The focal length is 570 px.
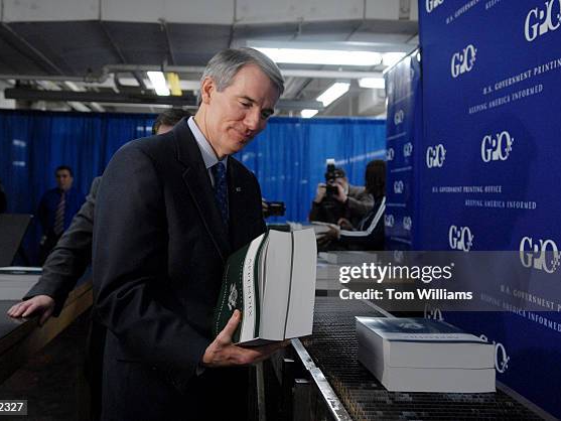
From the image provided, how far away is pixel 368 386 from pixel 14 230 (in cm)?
213

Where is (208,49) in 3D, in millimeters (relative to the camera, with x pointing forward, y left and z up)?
(6048, 757, 1700)

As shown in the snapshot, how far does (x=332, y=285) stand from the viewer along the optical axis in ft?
7.26

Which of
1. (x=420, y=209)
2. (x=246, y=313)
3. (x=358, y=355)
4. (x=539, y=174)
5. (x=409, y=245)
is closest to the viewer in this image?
(x=246, y=313)

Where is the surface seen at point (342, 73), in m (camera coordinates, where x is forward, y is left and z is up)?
(6.58, -0.72, 1.58)

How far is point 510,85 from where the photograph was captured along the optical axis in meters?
1.62

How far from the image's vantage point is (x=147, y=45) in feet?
19.3

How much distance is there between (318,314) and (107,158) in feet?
23.2

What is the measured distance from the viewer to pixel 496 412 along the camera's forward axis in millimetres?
916

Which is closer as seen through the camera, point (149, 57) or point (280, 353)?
point (280, 353)

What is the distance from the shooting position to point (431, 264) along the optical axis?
2.17 metres

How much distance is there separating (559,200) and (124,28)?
4673 millimetres

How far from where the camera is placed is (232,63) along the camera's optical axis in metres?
1.10

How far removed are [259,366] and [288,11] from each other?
3.66 metres

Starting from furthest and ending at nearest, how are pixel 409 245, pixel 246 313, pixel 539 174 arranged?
1. pixel 409 245
2. pixel 539 174
3. pixel 246 313

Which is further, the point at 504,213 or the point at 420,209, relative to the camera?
the point at 420,209

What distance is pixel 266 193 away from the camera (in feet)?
27.8

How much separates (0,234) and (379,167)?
2.37 meters

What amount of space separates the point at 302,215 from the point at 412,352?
7417 millimetres

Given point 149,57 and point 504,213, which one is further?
point 149,57

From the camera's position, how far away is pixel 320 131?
8.51 metres

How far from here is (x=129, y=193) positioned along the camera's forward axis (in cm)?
103

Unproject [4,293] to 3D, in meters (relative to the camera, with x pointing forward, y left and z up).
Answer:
(1.98, 0.96, -0.29)
